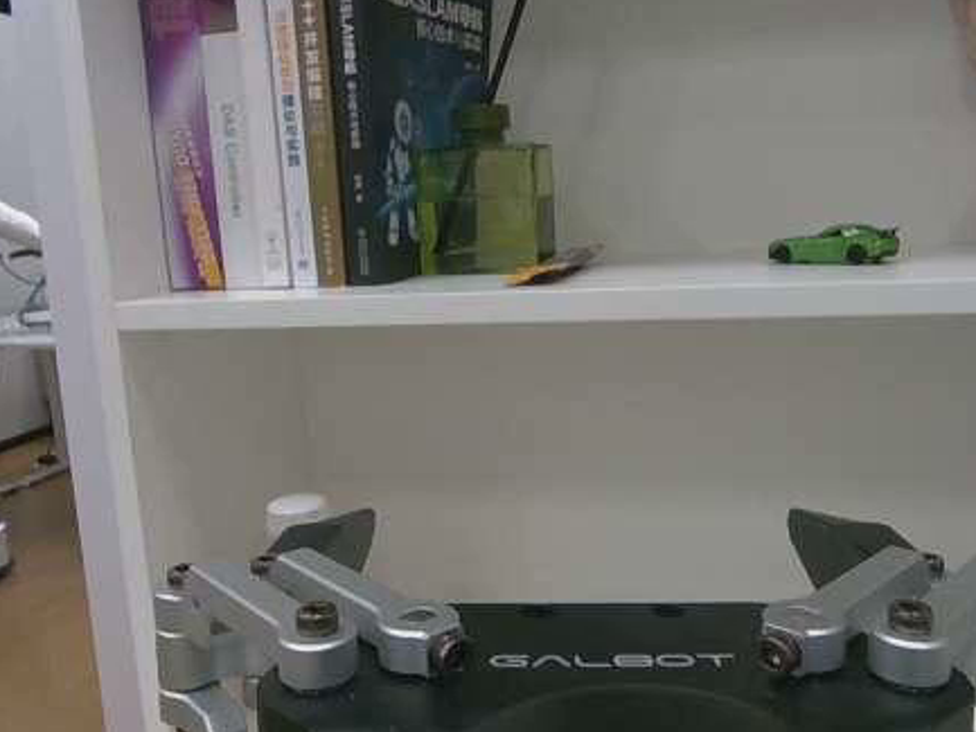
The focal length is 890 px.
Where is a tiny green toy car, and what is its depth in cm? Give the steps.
Position in the image: (832, 244)
Edge pixels: (769, 244), (902, 244)
Size in the image = 902 - 769 = 133 px
Physical size ≈ 8.2 cm
Depth = focal length * physical size / size in the image = 890 * 8.2 / 133 = 54.9 cm
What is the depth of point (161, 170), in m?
0.608
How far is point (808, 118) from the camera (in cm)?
68.7
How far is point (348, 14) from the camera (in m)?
0.558
